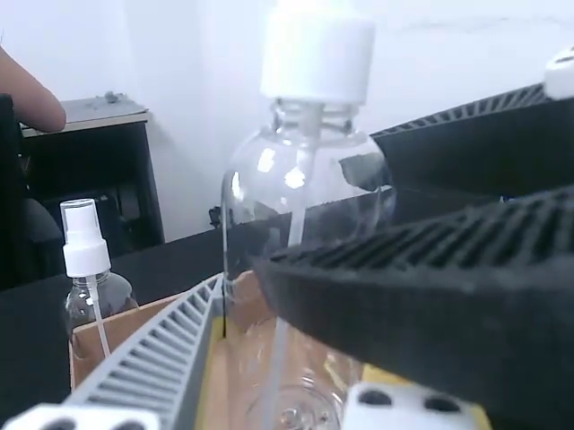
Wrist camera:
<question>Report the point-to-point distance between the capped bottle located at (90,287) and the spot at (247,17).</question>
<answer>4 feet</answer>
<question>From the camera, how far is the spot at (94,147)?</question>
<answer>5 feet</answer>
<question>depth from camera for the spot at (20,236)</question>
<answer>2 feet</answer>
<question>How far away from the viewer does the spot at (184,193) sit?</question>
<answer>6 feet</answer>
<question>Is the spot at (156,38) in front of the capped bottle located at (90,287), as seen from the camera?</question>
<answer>no</answer>
